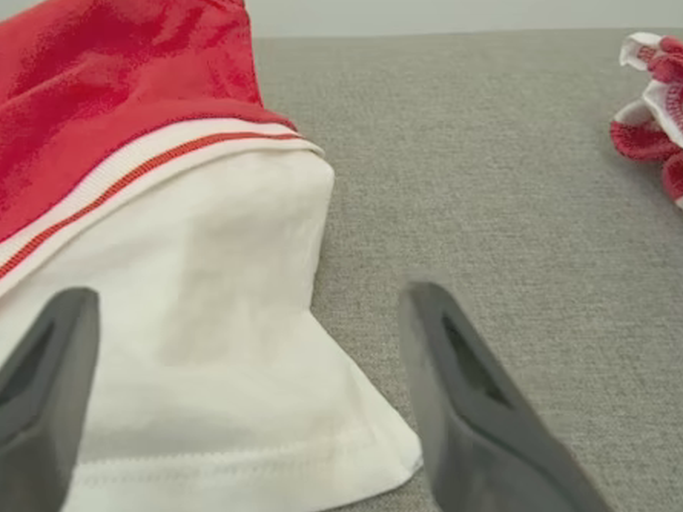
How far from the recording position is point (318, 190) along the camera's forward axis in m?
0.228

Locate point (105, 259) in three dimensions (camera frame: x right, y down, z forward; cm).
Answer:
(-6.1, 0.1, 18.8)

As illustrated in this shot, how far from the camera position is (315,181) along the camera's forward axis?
22.7 centimetres

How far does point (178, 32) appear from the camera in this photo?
25.3 centimetres

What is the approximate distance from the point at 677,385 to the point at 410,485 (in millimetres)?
88

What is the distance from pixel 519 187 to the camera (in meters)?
0.299

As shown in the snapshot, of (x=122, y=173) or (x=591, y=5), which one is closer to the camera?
(x=122, y=173)

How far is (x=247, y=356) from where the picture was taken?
0.198 m

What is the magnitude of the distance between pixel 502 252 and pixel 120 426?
5.85 inches

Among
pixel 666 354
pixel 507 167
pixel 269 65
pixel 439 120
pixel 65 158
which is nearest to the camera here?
pixel 65 158

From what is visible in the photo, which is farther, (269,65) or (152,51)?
(269,65)

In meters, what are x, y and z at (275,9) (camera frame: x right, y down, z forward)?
(-0.056, -0.202, 0.620)

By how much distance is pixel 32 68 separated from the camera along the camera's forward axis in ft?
0.693

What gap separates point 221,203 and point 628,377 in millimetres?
128

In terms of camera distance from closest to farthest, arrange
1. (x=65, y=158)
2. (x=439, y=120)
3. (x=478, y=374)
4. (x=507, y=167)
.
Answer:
1. (x=478, y=374)
2. (x=65, y=158)
3. (x=507, y=167)
4. (x=439, y=120)

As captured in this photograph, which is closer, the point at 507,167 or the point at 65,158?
the point at 65,158

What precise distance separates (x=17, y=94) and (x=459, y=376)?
0.548 feet

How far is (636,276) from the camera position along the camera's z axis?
0.259m

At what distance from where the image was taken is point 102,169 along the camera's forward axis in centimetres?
20.1

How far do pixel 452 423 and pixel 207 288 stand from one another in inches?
4.62

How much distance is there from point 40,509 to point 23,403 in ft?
0.042

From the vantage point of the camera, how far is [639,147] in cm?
30.7

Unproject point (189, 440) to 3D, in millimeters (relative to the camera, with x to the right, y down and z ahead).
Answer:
(-37, 45, 179)
